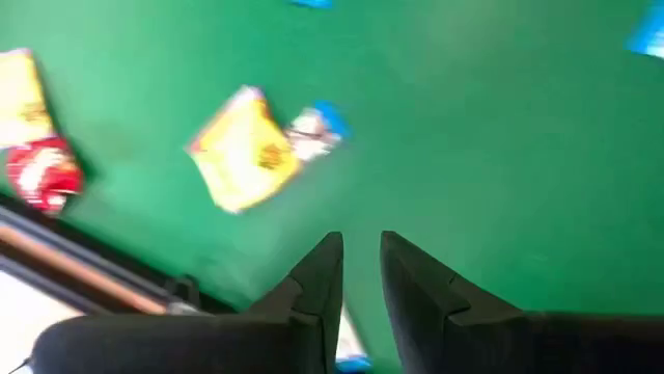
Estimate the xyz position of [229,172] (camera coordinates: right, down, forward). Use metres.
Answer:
(-0.082, -0.014, 0.262)

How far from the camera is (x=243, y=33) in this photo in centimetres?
25.1

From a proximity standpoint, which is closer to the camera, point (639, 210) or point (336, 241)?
point (336, 241)

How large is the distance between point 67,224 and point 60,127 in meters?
0.094

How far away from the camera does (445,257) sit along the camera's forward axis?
0.268 metres

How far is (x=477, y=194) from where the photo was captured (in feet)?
0.826

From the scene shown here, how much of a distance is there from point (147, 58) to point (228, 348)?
297 mm

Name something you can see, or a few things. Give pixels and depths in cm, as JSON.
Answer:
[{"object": "yellow packet", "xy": [244, 164], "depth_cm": 25.7}]

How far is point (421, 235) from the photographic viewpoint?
0.267 m

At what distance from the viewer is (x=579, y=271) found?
0.253 m

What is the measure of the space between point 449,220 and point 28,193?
373 mm

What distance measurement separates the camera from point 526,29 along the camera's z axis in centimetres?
22.0

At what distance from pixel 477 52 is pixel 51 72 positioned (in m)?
0.345

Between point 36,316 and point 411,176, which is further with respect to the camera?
point 36,316

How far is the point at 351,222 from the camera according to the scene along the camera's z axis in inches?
10.76

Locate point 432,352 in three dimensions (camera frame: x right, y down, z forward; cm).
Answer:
(1.9, 3.2, 6.5)

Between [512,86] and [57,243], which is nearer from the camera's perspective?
[512,86]

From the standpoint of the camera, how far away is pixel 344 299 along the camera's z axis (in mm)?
292
